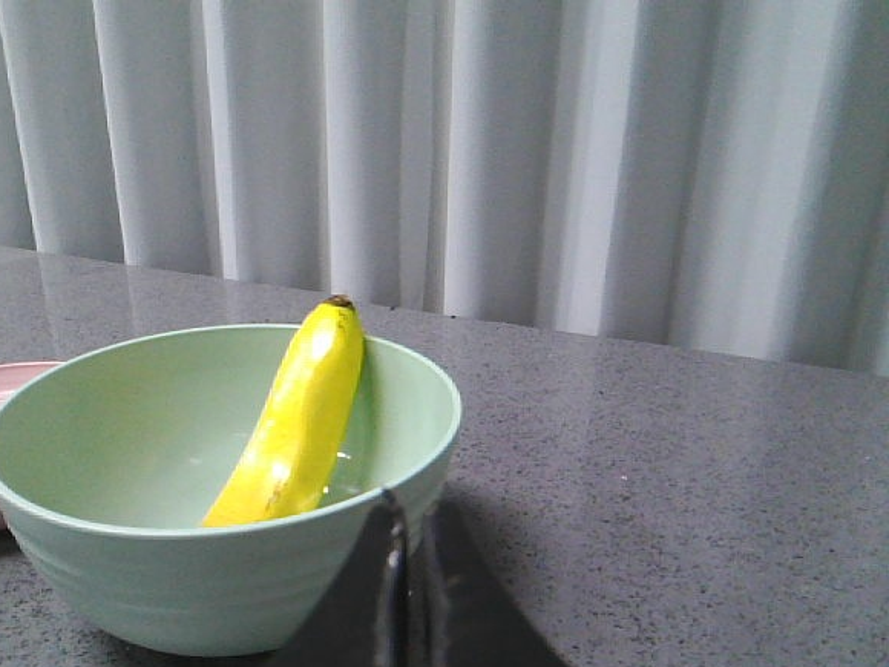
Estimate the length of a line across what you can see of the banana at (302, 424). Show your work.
True size ≈ 4.2 cm
Edges: (264, 406), (340, 443)
Size in pixels = √((340 - 264)² + (443 - 406)²) = 85 px
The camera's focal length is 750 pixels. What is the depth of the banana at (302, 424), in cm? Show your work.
Distance = focal length · true size / size in pixels = 750 · 4.2 / 85 = 37.1 cm
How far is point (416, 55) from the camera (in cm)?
70.2
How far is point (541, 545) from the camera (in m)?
0.395
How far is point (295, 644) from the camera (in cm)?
7.8
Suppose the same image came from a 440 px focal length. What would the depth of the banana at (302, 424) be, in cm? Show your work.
Distance = focal length · true size / size in pixels = 440 · 4.2 / 85 = 21.7 cm
